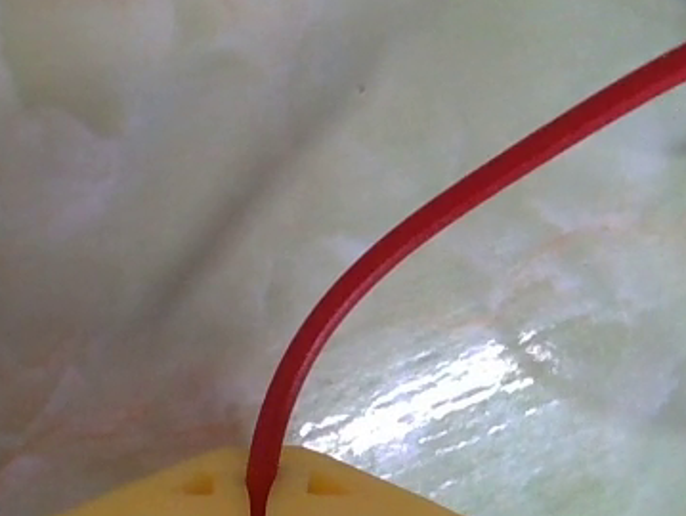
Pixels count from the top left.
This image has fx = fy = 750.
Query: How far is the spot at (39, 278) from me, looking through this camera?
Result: 8.5 centimeters
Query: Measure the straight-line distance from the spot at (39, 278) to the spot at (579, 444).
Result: 8.0 centimeters
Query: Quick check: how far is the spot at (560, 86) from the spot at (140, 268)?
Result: 6.3 centimeters
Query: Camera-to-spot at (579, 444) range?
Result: 11.6 centimeters
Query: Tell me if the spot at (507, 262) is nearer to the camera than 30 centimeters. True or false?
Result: true
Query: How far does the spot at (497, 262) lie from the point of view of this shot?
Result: 10.7 centimeters
